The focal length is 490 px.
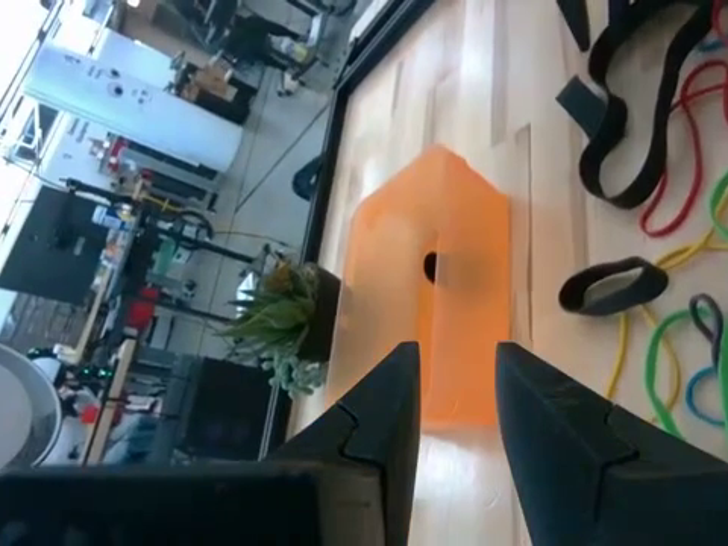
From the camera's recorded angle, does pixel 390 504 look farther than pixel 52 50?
No

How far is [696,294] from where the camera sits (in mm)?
211

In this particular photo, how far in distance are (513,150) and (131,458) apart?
3.122 meters

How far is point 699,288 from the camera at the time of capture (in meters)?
0.210

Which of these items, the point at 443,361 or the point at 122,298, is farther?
the point at 122,298

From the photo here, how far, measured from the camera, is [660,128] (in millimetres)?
244

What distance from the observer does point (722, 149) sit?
22.0 cm

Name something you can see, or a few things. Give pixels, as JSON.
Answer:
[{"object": "small black oval band", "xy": [613, 282]}]

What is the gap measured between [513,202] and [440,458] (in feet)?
0.611

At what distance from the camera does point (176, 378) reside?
291.0 centimetres

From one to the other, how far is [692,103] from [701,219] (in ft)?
0.223

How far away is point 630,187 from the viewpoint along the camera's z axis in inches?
9.75

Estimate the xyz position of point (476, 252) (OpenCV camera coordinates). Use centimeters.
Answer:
(7.3, -1.3, 31.1)

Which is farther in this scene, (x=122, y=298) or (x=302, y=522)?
(x=122, y=298)

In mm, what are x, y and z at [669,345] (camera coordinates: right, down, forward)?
(143, 34, 215)

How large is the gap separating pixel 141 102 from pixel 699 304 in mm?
4738

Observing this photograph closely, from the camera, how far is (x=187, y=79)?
14.378 ft

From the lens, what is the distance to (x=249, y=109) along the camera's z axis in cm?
458.9
